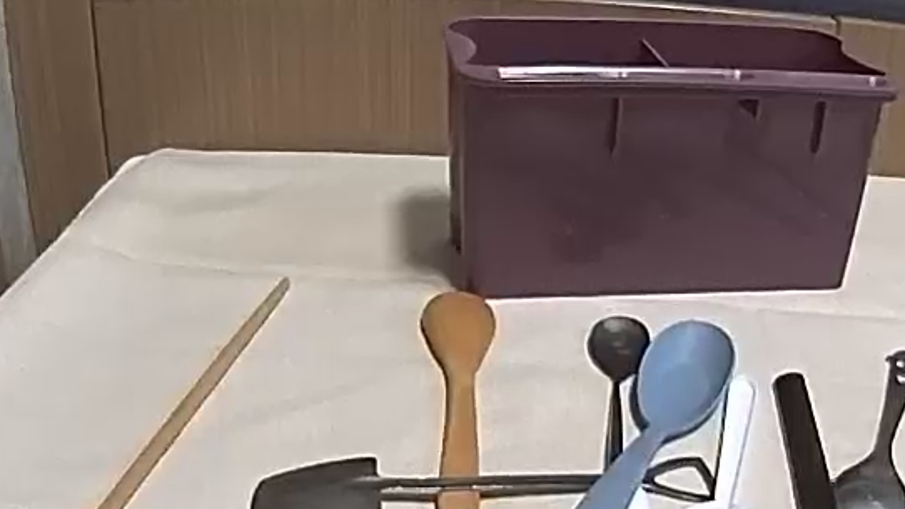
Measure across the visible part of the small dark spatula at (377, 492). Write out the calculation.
Physical span ≈ 9.4 cm
Opposite edges: (251, 506), (542, 474)
Apparent span = √((542 − 251)² + (506 − 474)²) = 293 px
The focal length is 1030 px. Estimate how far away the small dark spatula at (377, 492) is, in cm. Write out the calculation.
Depth = focal length × physical span ÷ apparent span = 1030 × 9.4 ÷ 293 = 33.0 cm
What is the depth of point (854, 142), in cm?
41.0
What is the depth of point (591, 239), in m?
0.427
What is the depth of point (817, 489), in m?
0.318
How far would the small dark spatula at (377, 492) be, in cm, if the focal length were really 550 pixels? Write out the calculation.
Depth = focal length × physical span ÷ apparent span = 550 × 9.4 ÷ 293 = 17.6 cm
